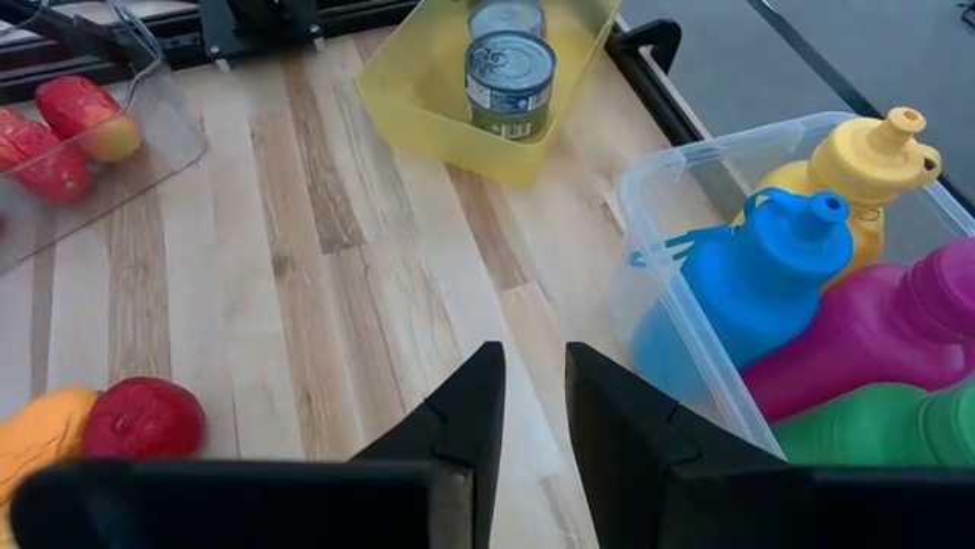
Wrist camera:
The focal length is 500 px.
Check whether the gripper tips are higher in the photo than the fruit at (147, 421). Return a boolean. True.
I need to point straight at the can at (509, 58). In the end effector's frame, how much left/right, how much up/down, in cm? Aligning the claw with the can at (509, 58) in the gripper's frame takes 0.8 cm to the right and 8.5 cm up.
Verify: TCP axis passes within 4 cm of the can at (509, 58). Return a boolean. False
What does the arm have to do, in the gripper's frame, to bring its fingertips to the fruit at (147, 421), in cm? The fingertips need to go 23.1 cm to the left, 14.2 cm down and 16.7 cm forward.
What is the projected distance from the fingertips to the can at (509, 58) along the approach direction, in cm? Close to 41.6 cm.
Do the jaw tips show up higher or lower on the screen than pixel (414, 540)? The jaw tips are higher in the picture.
